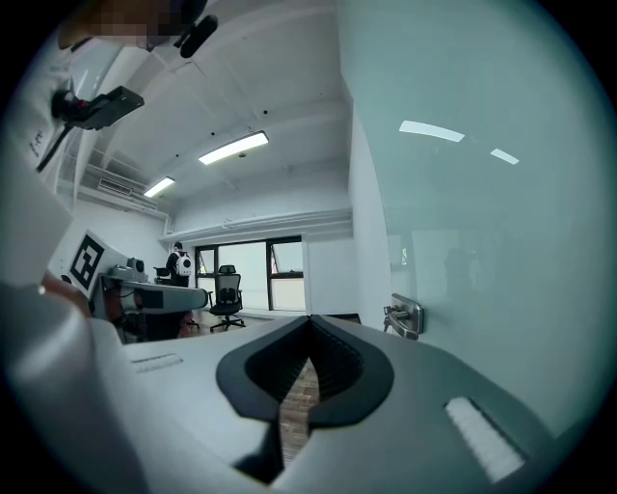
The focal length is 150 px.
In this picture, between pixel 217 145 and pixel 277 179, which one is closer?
pixel 217 145

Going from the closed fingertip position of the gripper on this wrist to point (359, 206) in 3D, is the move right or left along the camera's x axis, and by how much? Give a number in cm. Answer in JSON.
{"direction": "right", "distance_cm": 59.9}

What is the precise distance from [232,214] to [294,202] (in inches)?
62.30

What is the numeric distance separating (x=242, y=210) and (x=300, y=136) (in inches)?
81.22

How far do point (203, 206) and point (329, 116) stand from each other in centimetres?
381.1

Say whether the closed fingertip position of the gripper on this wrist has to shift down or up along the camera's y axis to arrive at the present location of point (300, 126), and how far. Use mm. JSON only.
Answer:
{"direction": "up", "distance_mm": 2070}

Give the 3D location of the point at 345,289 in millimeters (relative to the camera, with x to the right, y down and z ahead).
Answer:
(695, 888, 2694)

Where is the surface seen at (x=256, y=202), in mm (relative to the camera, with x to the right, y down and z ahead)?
(-1216, -967, 3168)

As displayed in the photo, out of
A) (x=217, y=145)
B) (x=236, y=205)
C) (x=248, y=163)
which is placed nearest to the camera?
(x=217, y=145)

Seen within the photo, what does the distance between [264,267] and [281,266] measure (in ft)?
1.344

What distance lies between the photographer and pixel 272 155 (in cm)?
271.2

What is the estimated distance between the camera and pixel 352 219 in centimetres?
257.5

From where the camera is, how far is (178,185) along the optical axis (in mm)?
3064

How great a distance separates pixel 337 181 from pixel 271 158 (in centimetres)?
150.2

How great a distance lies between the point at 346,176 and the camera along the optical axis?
9.325 feet

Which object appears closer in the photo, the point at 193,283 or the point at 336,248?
the point at 336,248

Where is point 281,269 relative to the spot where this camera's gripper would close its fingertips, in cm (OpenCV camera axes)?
(-64.6, 53.0, 313.0)

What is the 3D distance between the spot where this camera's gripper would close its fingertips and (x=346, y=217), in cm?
276.1

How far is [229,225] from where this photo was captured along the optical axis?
2801 mm

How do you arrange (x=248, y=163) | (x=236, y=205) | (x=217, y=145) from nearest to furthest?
1. (x=217, y=145)
2. (x=248, y=163)
3. (x=236, y=205)

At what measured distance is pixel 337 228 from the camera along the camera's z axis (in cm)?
287.1

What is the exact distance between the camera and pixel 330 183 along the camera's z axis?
2.891m

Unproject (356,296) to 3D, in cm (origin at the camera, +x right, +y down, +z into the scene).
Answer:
(89.6, 101.4, 263.4)

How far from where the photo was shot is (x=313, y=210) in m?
2.621

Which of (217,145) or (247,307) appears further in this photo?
(247,307)

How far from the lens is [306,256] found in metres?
2.928

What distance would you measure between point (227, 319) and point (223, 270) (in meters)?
0.952
